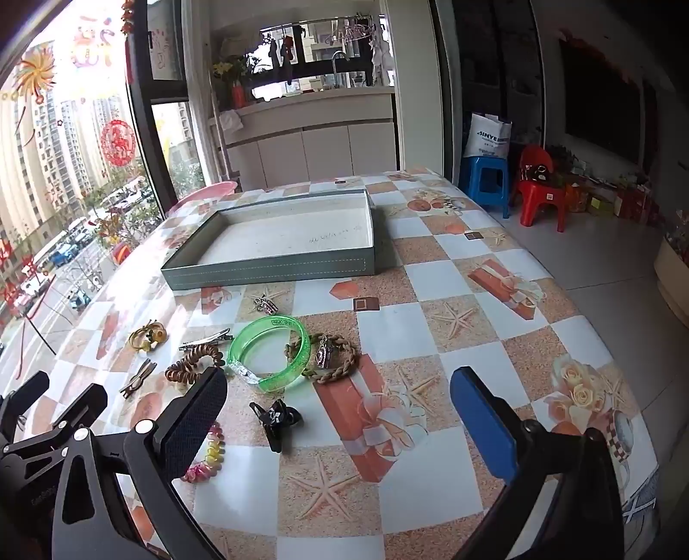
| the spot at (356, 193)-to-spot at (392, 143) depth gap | 1.01 m. |
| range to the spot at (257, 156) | 1.48 m. |
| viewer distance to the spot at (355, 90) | 1.22 m. |
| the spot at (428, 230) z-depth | 0.37 m. |
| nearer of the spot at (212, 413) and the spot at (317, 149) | The spot at (212, 413). |
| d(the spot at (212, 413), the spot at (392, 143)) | 1.73 m. |
